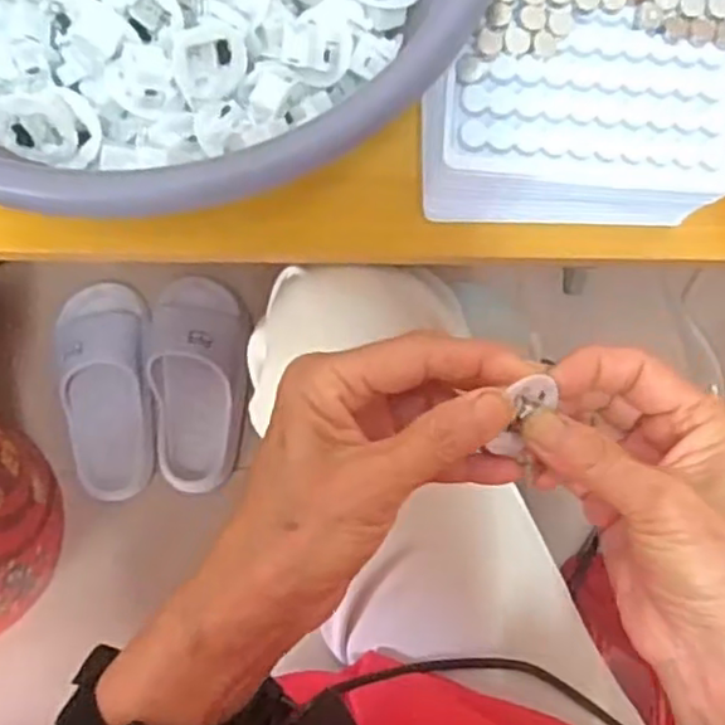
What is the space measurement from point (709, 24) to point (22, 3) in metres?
0.290

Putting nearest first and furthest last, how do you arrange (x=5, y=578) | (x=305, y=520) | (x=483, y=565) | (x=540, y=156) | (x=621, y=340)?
(x=305, y=520), (x=540, y=156), (x=483, y=565), (x=5, y=578), (x=621, y=340)

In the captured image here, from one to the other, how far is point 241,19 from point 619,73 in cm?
16.9

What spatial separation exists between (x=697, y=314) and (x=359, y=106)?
0.759 m

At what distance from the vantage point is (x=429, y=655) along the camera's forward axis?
0.398m

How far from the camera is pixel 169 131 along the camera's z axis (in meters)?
0.351

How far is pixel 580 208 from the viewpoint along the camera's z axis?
0.352 meters

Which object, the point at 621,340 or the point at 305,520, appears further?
the point at 621,340

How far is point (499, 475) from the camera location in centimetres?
28.5

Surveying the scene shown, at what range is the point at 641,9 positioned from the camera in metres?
0.334

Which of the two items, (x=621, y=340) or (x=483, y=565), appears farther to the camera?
(x=621, y=340)

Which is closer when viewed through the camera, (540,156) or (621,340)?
(540,156)

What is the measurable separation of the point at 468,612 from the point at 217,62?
11.08 inches

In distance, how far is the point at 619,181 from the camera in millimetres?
335

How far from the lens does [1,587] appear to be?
74.7 centimetres

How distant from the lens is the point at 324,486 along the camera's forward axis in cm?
24.6

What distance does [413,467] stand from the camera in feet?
0.822

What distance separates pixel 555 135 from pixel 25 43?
0.739 feet

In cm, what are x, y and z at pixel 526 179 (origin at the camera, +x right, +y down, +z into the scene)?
(7.1, -7.8, 33.3)

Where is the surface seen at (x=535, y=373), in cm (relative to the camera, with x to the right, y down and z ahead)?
(6.1, 0.4, 26.8)

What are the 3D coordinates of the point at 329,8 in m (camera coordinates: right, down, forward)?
(-0.013, -0.161, 0.368)

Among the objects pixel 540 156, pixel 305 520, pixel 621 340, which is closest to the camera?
pixel 305 520

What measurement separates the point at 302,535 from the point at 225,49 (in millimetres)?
224
